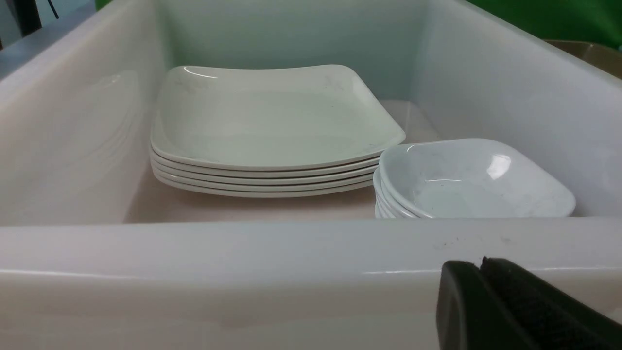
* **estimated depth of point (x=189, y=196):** 15in
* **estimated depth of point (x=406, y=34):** 22in
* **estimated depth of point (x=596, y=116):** 11in
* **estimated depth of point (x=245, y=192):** 13in
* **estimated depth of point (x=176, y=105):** 18in
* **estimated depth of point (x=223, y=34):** 21in
